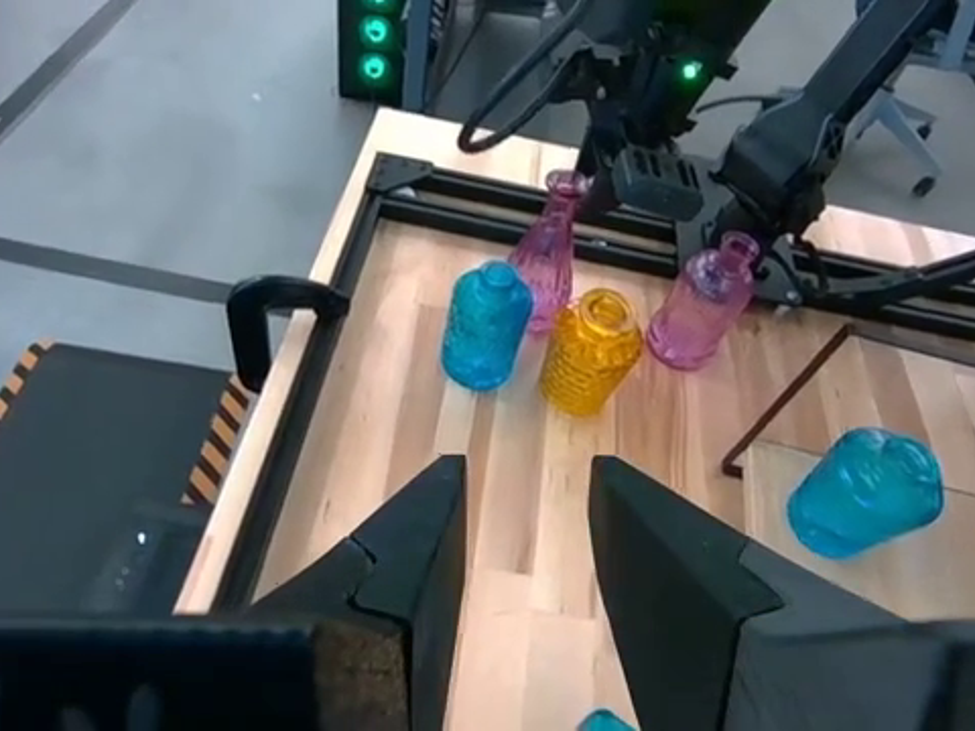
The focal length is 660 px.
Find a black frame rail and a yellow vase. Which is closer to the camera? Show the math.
Black frame rail: pixel (417, 193), depth ≈ 69.0 cm
Yellow vase: pixel (592, 354), depth ≈ 49.3 cm
Depths: 49.3 < 69.0
Closer to the camera: yellow vase
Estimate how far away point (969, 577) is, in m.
0.466
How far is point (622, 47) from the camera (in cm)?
38.8
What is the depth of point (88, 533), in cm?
123.3
